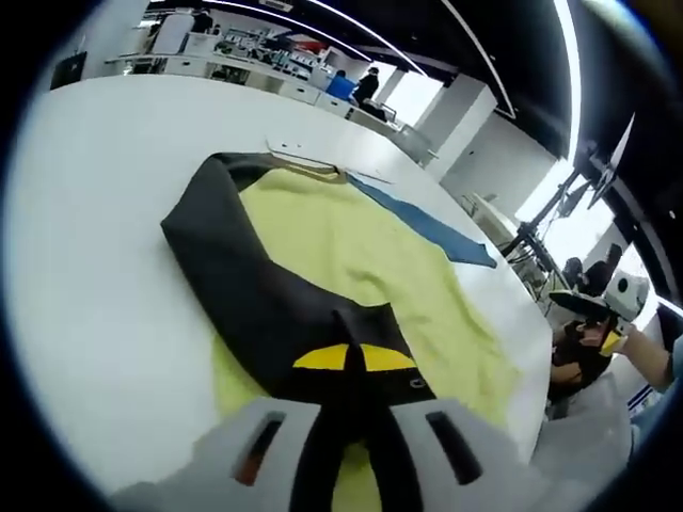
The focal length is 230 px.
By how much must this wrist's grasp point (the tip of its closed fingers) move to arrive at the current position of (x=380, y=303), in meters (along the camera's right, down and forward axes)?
(0.028, -0.004, 0.071)

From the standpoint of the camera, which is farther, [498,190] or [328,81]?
[498,190]

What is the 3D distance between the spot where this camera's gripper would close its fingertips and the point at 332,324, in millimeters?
16

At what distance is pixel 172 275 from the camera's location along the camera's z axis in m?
0.12

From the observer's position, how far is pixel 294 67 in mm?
4308

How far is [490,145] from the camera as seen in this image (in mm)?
3815

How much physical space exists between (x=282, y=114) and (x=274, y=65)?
5712mm

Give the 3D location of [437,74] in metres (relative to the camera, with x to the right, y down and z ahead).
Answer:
(2.054, -4.269, 3.860)

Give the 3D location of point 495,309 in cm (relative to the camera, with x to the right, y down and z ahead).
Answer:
(25.6, 10.4, 33.0)

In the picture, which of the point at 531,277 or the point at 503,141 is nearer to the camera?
the point at 531,277

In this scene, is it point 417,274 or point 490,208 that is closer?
point 417,274

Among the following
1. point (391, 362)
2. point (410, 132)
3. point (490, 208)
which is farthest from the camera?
point (410, 132)

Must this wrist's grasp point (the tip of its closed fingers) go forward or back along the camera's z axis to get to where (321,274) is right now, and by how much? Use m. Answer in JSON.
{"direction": "forward", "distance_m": 0.061}

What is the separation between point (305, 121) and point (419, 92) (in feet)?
18.55

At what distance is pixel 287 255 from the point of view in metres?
0.18

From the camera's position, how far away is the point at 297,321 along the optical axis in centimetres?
12.5

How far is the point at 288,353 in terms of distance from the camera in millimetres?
113

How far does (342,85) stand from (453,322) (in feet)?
8.62

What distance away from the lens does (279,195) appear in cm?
22.8

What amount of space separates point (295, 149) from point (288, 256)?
0.25 meters

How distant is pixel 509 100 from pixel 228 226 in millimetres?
4931

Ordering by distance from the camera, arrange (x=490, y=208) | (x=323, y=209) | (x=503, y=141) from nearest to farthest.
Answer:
(x=323, y=209), (x=490, y=208), (x=503, y=141)

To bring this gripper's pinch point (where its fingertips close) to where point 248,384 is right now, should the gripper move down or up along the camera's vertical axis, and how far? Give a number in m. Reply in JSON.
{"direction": "down", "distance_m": 0.024}

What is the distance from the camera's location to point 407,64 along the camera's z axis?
435.6 centimetres

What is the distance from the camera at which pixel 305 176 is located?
27.3 centimetres

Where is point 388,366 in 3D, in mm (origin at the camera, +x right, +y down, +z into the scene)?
(17, 51, 90)

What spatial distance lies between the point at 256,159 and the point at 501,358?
410mm
